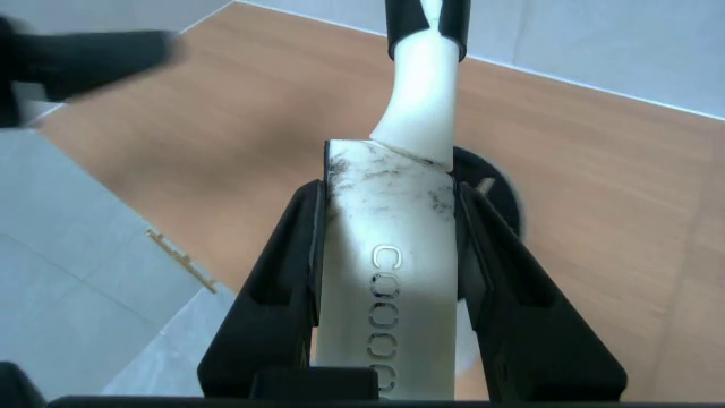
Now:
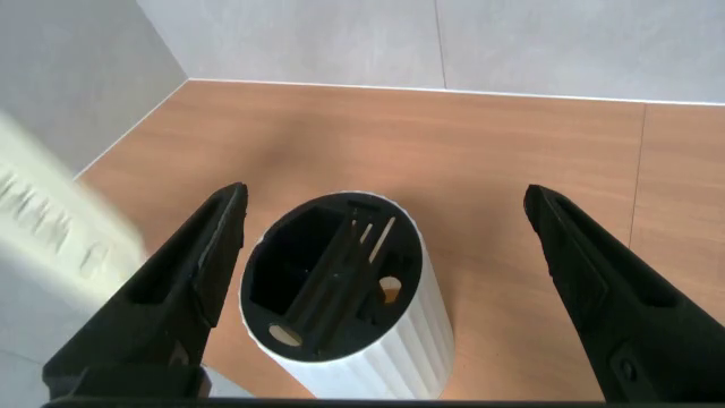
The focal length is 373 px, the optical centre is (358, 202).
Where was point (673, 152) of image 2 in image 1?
out of view
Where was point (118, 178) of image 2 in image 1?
[151, 88]
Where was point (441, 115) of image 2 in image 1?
[503, 91]
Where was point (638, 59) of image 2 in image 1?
out of view
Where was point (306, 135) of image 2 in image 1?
[357, 83]
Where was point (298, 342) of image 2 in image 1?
hidden
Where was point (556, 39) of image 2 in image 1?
[652, 33]
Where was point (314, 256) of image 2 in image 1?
hidden
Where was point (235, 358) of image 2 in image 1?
hidden
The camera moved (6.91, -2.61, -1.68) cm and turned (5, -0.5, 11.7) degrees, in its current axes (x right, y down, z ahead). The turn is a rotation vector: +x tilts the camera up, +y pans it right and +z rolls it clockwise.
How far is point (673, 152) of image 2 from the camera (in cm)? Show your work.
Match in image 1: out of view, so can't triangulate
Depth by eye: about 49.4 cm
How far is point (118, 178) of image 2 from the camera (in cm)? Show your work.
Match in image 1: (151, 88)
Lens distortion: small
With the camera's turn undone = (151, 88) rotated by (-5, 0.5, -11.7) degrees = (144, 166)
Parallax in x = 144 - 118 = 26 px
Pixels from centre = 144 - 358 = -214 px
Depth = (focal length * move right - pixels from centre * move ahead) / parallax = (373 * 6.91 - (-214) * (-1.68)) / 26 = (2577.43 - 359.52) / 26 = 2217.91 / 26 = 85.3 cm
